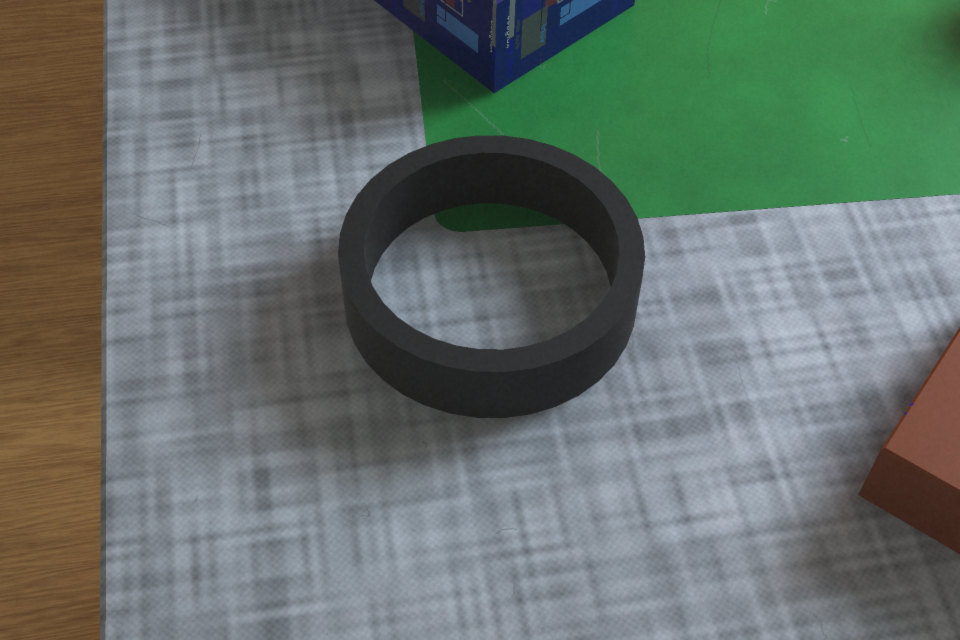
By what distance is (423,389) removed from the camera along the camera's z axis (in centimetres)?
37.3

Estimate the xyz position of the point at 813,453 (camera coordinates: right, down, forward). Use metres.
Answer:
(0.096, 0.038, 0.372)

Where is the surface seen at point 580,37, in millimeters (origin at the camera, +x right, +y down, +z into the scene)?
(37, -103, 473)

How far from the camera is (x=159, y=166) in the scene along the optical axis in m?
0.436

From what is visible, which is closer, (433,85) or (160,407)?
(160,407)

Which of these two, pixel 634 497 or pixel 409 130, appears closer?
pixel 634 497

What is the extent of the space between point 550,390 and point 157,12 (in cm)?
22.4

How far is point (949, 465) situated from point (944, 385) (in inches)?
1.00

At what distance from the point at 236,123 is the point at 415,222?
78 millimetres

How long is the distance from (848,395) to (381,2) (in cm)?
22.6

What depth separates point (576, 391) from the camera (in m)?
0.379

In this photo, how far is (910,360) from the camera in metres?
0.391

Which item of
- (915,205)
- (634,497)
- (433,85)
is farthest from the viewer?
(433,85)

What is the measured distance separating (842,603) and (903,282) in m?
0.115

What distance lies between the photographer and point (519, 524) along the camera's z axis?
1.172ft

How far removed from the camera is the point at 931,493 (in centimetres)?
34.2

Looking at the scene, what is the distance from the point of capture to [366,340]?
377 mm

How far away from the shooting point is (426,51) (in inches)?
18.53

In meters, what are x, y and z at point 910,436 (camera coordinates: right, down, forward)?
(0.115, 0.031, 0.344)

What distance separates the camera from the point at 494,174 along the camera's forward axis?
1.364 feet

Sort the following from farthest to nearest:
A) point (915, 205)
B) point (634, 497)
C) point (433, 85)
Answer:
point (433, 85) > point (915, 205) > point (634, 497)

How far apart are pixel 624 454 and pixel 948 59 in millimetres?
211
